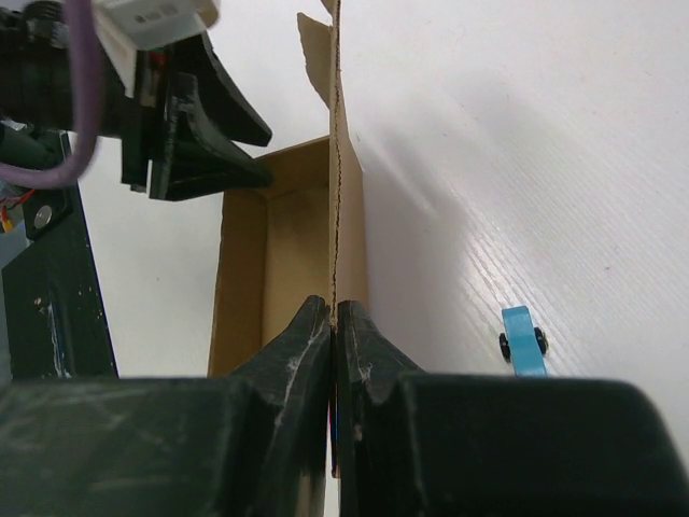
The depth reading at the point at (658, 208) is 26 centimetres.
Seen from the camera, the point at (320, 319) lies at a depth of 12 centimetres.
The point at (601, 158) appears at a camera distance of 28 centimetres.
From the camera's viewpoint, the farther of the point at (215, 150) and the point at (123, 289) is the point at (123, 289).
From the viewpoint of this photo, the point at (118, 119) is 23 centimetres away.
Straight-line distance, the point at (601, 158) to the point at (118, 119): 30 centimetres.
